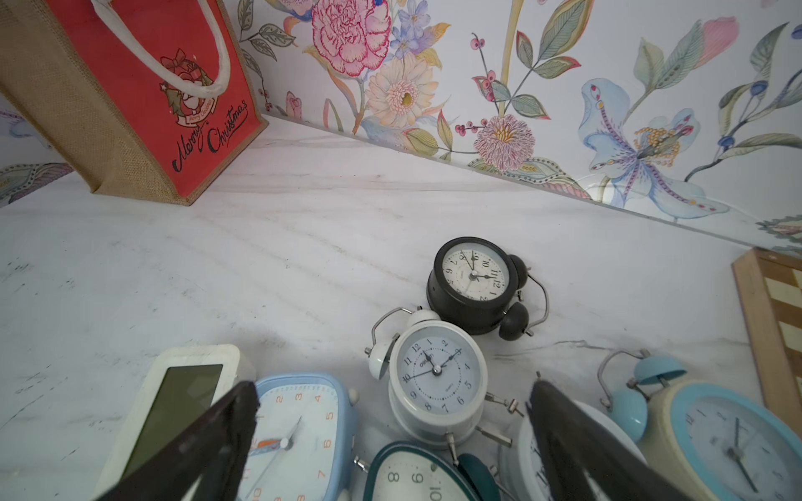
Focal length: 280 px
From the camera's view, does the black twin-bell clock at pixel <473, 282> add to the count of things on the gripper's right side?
yes
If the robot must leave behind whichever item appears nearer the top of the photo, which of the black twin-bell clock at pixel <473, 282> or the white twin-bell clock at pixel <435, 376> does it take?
the white twin-bell clock
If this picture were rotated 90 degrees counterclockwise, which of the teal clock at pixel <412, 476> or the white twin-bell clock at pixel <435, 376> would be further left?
the white twin-bell clock
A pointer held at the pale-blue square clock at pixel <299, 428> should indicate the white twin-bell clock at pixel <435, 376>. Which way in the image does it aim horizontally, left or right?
right
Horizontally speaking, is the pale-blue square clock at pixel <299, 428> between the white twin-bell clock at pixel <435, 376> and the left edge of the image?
yes
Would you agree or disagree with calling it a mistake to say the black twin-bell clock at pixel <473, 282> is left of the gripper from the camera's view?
agree
